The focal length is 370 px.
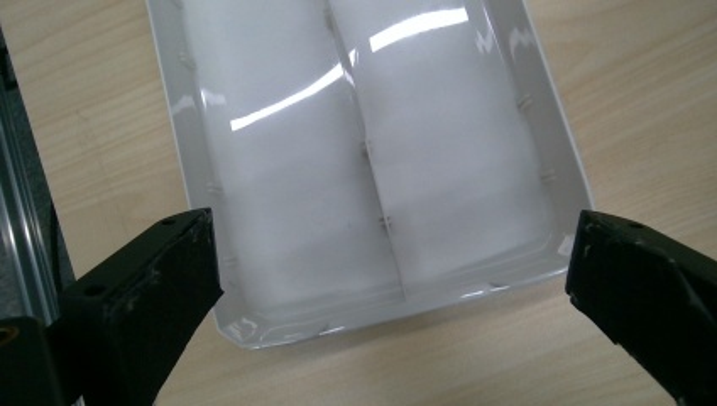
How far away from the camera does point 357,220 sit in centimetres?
18.8

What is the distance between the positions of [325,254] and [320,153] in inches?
2.07

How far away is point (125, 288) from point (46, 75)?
0.731ft

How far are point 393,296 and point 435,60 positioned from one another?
0.406 ft

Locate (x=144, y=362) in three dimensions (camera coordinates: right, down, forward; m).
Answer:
(-0.039, 0.029, 0.067)

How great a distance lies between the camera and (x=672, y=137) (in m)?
0.178

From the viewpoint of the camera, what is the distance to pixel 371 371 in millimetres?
181

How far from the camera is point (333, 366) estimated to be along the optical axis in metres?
0.183

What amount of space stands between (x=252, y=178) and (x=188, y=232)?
11.6 cm

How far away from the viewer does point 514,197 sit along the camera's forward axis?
0.597ft

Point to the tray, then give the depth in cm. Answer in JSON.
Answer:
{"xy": [279, 210], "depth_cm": 19.2}

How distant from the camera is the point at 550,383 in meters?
0.174

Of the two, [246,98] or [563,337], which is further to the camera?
[246,98]

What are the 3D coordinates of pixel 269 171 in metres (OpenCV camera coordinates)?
(-0.047, -0.017, 0.194)

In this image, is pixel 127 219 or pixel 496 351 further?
pixel 127 219

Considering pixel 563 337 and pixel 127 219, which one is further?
pixel 127 219

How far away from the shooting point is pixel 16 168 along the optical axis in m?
0.882

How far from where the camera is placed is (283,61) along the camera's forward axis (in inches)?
7.79
